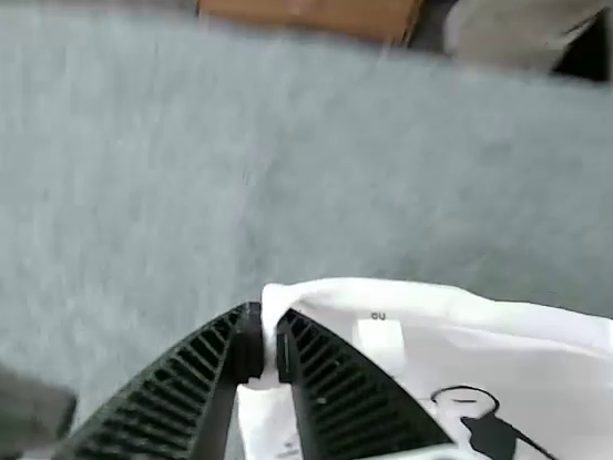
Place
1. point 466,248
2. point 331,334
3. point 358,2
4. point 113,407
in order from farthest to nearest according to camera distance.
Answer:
point 358,2 > point 466,248 > point 331,334 > point 113,407

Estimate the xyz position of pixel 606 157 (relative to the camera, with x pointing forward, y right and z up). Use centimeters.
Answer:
(36.5, 21.1, 5.1)

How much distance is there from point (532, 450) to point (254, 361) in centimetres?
10.8

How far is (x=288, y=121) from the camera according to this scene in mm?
396

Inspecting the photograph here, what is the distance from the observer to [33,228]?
37.6cm

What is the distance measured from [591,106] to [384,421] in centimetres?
37.1

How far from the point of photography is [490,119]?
0.383 meters

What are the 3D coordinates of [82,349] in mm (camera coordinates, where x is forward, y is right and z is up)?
(340, -153, -82)

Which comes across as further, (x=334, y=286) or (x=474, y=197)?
(x=474, y=197)

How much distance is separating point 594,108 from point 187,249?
31.5cm

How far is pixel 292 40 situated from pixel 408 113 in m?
0.118

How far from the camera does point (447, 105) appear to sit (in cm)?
39.0

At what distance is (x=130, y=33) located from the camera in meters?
0.438

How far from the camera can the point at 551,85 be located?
389 mm

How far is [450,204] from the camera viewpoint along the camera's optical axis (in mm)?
362

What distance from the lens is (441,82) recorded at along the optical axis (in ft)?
1.305

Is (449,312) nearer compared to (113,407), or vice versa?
(113,407)

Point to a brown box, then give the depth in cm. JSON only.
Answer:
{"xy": [310, 1], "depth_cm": 103.7}

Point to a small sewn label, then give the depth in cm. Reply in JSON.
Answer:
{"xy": [379, 334], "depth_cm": 14.1}
